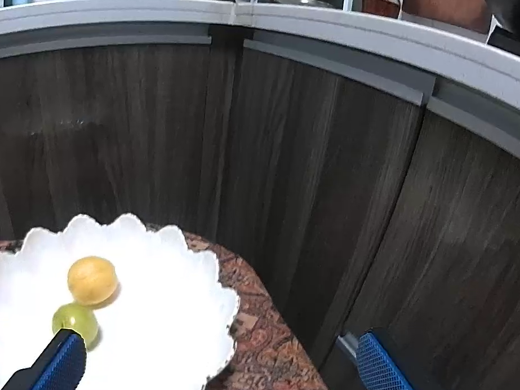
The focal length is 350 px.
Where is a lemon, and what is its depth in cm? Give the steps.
Location: (92, 277)
Opposite edges: (81, 258), (103, 301)
Span in the image = sqrt((103 - 81)^2 + (301 - 258)^2) = 48 px
True span: about 5.3 cm
Depth = focal length * true span / span in the image = 350 * 5.3 / 48 = 38.6 cm
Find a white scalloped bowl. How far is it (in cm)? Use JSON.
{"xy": [164, 340], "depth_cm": 35.2}
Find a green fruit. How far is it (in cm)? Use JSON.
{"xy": [76, 317], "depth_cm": 31.4}
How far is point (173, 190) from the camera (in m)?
0.673
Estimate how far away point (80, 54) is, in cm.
45.1
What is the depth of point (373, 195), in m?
0.361
